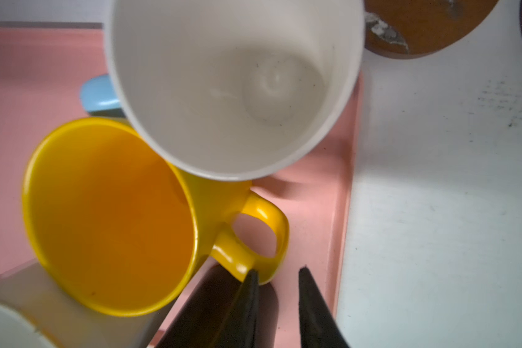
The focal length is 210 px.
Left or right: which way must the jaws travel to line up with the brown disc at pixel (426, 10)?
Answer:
right
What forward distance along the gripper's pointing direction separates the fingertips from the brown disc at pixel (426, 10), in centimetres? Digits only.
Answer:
10.3
